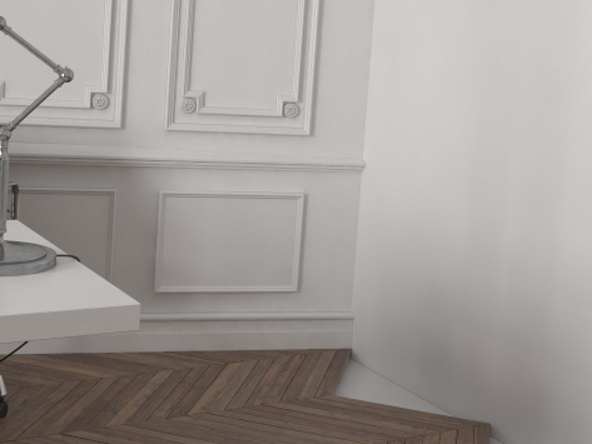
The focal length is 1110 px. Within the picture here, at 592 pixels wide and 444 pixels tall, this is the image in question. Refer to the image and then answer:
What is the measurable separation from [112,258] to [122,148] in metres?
0.43

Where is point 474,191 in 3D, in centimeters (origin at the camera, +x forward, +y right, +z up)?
(396, 64, 11)

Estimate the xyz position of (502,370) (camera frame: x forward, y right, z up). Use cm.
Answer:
(388, 71, -51)

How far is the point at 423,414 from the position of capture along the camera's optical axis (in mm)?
3992

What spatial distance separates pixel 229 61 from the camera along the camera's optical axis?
4.34 meters

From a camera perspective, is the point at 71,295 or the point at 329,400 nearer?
the point at 71,295

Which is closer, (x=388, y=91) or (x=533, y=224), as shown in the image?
(x=533, y=224)

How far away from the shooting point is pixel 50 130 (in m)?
4.22

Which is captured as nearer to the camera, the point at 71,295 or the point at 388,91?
the point at 71,295

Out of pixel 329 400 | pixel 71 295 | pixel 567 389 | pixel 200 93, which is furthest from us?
pixel 200 93

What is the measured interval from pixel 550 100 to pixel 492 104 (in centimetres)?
29

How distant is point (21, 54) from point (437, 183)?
1633mm

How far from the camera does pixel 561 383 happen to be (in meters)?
3.63

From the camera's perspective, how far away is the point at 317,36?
441 centimetres

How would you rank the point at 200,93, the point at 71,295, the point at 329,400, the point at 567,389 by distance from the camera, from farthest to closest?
1. the point at 200,93
2. the point at 329,400
3. the point at 567,389
4. the point at 71,295

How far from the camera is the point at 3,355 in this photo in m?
4.31

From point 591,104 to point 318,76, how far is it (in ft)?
4.33

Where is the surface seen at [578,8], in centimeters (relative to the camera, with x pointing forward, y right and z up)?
(347, 90, 68)

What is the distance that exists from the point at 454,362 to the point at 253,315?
887mm

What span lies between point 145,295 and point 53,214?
0.49m

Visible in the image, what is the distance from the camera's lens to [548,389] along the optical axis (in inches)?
145

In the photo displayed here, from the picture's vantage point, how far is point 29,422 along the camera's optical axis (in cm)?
369

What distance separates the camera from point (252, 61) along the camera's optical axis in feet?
14.3
